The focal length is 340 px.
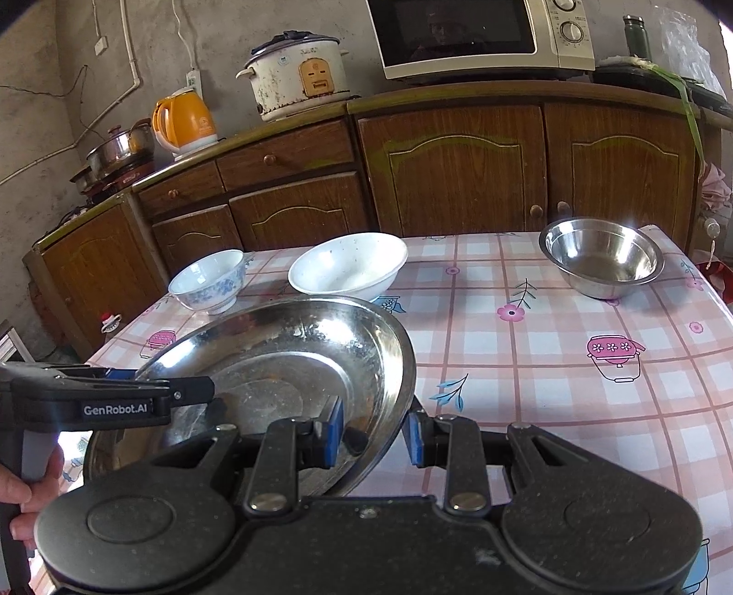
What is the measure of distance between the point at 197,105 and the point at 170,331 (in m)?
0.810

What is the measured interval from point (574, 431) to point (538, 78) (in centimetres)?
71.7

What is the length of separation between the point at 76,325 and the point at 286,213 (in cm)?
93.1

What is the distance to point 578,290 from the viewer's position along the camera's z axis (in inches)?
13.65

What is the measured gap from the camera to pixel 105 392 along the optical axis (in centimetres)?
11.8

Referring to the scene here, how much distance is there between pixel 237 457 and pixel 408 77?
763mm

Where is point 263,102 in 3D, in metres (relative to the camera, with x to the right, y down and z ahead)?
(-0.285, -0.594, 0.760)

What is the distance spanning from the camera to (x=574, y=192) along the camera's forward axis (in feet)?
1.804

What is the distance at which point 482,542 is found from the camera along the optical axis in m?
0.045

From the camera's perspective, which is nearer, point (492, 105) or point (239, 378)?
point (239, 378)

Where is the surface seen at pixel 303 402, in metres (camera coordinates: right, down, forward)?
(-0.035, 0.044, 0.178)

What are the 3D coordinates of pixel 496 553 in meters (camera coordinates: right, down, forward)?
(0.020, 0.037, 0.042)

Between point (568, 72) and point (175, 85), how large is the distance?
4.829 ft

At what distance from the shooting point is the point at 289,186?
74.0cm

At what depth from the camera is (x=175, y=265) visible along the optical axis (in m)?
1.002

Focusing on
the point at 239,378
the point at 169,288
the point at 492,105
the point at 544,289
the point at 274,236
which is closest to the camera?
the point at 239,378

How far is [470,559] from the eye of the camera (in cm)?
4.2

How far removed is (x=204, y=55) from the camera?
95.0 cm

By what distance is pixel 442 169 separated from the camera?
0.616 metres

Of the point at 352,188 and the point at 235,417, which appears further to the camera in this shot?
the point at 352,188

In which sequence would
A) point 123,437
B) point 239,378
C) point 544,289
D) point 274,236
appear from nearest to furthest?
point 123,437
point 239,378
point 544,289
point 274,236

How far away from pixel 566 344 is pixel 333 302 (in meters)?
0.236

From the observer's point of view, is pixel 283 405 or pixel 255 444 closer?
pixel 255 444
